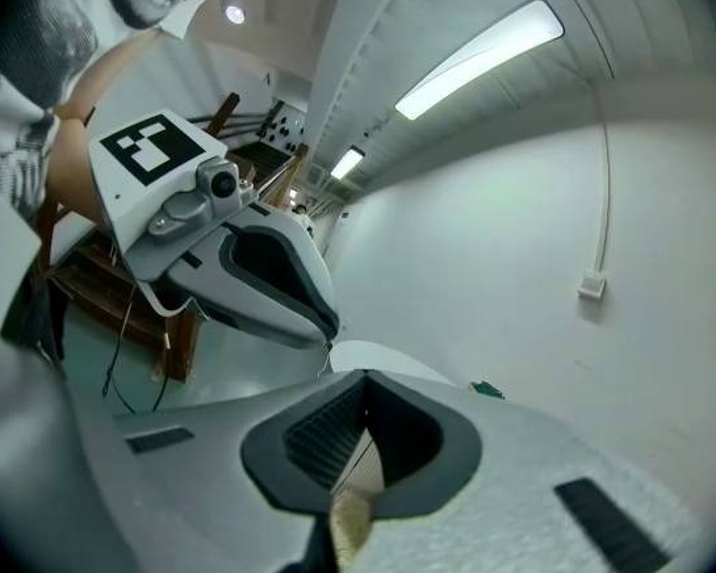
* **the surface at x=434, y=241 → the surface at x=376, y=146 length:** 186 centimeters
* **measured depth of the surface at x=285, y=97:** 370 centimeters
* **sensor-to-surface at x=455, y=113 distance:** 124 centimeters
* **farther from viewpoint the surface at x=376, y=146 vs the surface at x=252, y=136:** the surface at x=252, y=136
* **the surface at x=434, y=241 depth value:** 135 centimeters
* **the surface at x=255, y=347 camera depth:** 183 centimeters
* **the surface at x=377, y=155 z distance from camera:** 251 centimeters
